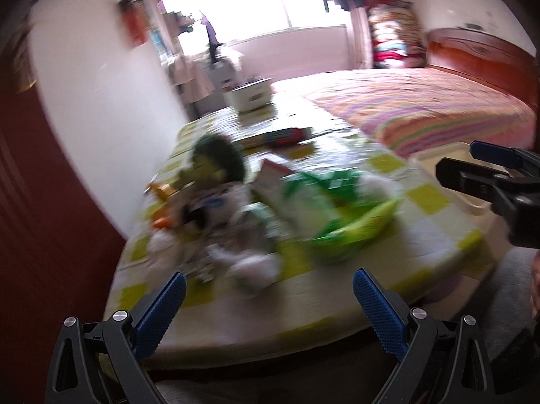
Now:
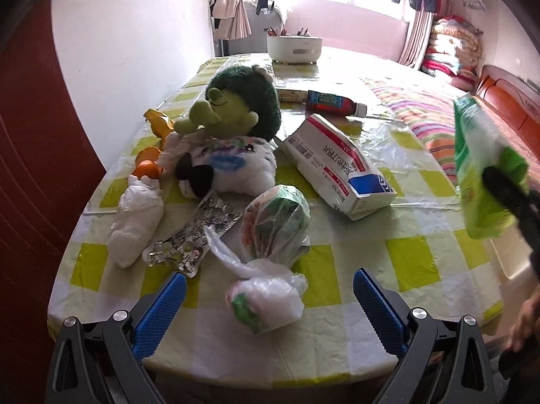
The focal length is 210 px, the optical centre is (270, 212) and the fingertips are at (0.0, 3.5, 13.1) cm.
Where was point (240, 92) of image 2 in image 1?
[209, 156]
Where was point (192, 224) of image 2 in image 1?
[202, 249]
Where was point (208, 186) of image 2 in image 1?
[205, 220]
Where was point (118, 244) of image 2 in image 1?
[153, 276]
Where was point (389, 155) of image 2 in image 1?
[340, 159]
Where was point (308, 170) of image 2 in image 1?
[272, 195]
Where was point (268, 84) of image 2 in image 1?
[228, 145]
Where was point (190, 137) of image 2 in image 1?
[185, 192]
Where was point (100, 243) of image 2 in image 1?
[137, 284]
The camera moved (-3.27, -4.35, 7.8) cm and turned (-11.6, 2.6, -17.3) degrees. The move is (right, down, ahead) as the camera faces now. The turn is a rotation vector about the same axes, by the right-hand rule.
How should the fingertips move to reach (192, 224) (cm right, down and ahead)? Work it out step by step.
Same point in image 1: (202, 249)
Lens distortion: small
Without the rotation = (202, 249) rotated by (11.6, -2.6, 17.3) degrees = (190, 183)
Shift in y = 183 - 224 = -41 px
Pixels from centre = 183 - 212 = -29 px
Depth = (focal length × move down - pixels from centre × move ahead) / shift = (210 × (-4.35) - (-29) × 7.8) / (-41) = (-913.5 - (-226.2)) / (-41) = -687.3 / (-41) = 16.8 cm
Right of the camera ≈ -6.5 cm
Down from the camera ≈ 1.1 cm
Offset = (right, down, depth) - fingertips = (-6.5, 1.1, 16.8) - (0.0, 3.5, 13.1) = (-6.5, -2.4, 3.7) cm
Is that point where the fingertips would close? no
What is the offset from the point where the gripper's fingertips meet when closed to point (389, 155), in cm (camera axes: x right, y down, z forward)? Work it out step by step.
Same point in image 1: (340, 159)
Lens distortion: too large to triangulate
Depth ≈ 26.4 cm
Right of the camera ≈ 17.7 cm
Down from the camera ≈ -8.3 cm
Offset = (right, down, depth) - fingertips = (17.7, -8.3, 26.4) - (0.0, 3.5, 13.1) = (17.7, -11.8, 13.3) cm
Is that point where the fingertips would close? no
